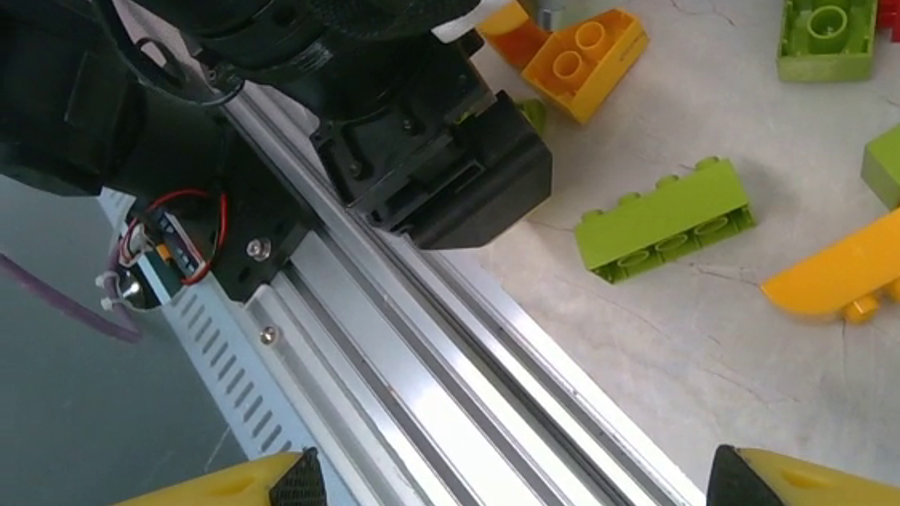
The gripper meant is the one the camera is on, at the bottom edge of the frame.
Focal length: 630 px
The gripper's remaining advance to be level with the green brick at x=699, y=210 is 141 millimeters.
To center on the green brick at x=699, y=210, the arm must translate right.
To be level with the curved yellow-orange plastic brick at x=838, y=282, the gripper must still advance 107 millimeters.
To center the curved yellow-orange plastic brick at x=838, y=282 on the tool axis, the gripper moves 105 millimeters right and 27 millimeters down.
